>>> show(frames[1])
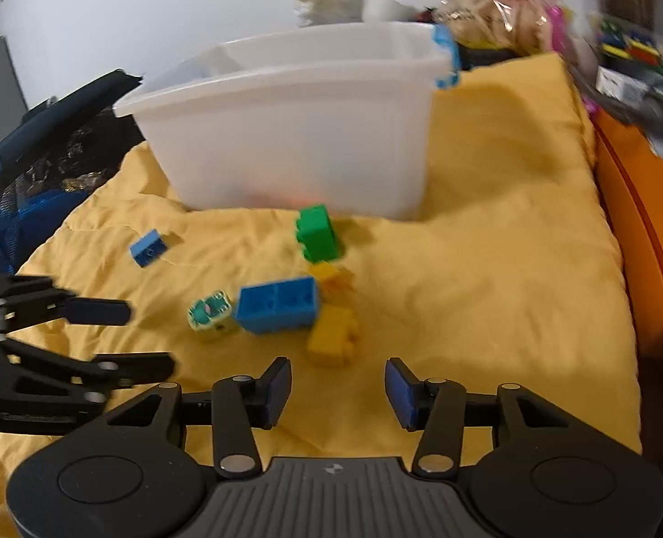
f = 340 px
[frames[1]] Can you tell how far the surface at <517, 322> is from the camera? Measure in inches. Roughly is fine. approximately 7 inches
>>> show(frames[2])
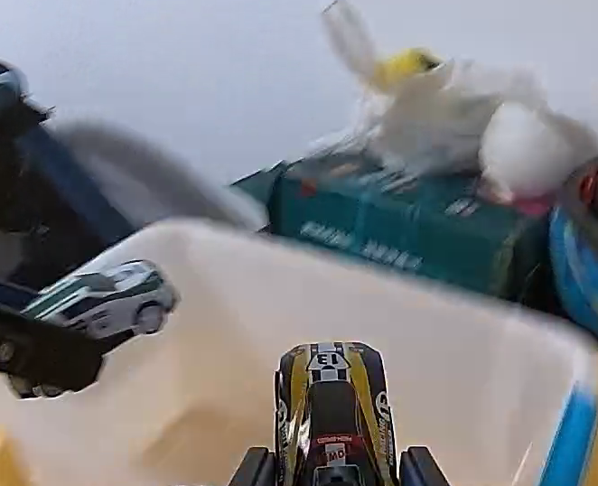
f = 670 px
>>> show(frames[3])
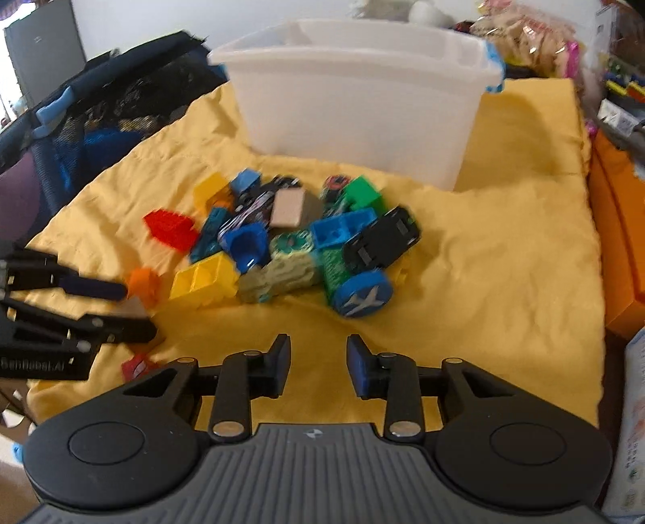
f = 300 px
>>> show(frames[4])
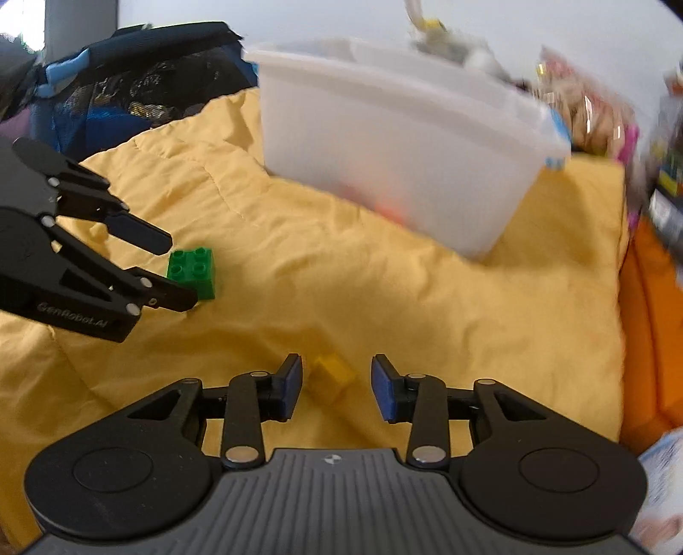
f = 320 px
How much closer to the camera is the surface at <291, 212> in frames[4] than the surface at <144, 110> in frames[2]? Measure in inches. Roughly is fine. 31 inches
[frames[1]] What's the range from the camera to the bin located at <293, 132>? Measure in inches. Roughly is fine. approximately 8 inches
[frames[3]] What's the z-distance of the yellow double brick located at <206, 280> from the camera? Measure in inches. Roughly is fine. approximately 7 inches
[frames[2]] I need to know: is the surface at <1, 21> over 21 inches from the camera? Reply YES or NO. YES
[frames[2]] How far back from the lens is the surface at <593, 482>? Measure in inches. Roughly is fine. approximately 14 inches
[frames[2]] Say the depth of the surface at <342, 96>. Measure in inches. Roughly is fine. approximately 31 inches
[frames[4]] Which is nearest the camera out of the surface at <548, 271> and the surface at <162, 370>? the surface at <162, 370>
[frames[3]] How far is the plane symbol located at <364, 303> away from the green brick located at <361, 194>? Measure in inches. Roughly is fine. approximately 4 inches
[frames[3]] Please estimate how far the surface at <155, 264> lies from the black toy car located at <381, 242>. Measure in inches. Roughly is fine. approximately 7 inches
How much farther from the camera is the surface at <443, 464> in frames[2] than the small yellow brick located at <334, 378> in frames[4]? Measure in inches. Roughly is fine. 8 inches
